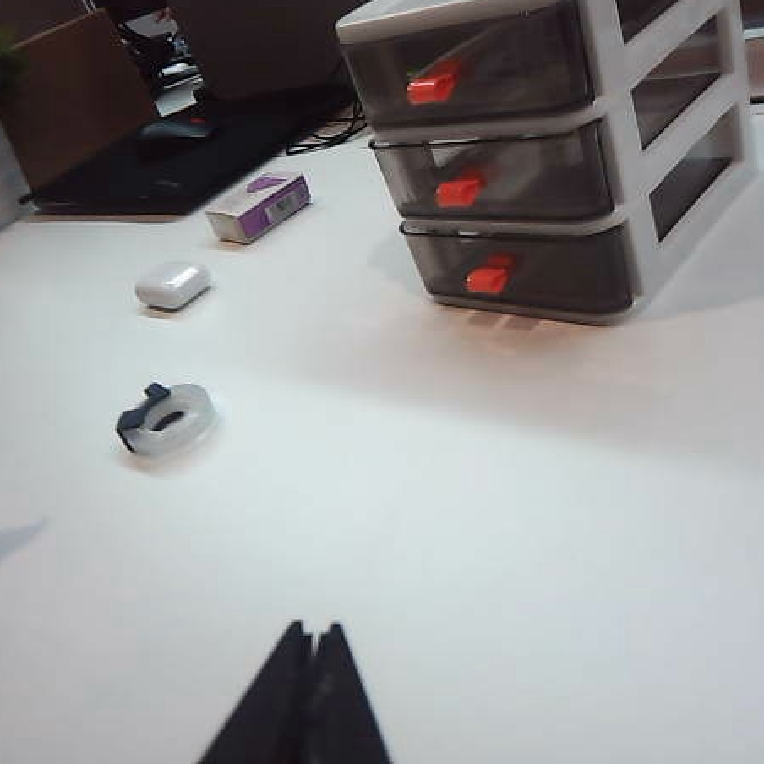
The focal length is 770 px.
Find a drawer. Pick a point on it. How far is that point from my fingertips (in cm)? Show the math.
Where the fingertips would meet: pixel (318, 655), depth ≈ 9.6 cm
Drawer: pixel (521, 63), depth ≈ 31.7 cm
Forward = object depth - fingertip depth = 31.7 - 9.6 = 22.1 cm
Right of the fingertips ≈ 6.3 cm
Down from the fingertips ≈ -15.7 cm
Distance = √(forward² + right² + down²) = √(22.1² + 6.3² + (-15.7)²) = 27.8 cm
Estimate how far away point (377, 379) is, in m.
0.403
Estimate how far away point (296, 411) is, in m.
0.405
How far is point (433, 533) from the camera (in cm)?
30.0
